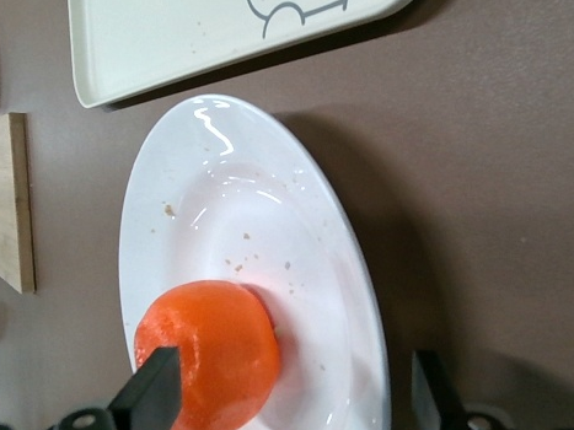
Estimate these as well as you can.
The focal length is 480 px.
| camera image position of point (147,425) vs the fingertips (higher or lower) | lower |
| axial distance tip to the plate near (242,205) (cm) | 9.8 |
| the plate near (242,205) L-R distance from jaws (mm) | left by 36 |
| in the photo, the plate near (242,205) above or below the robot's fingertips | above |
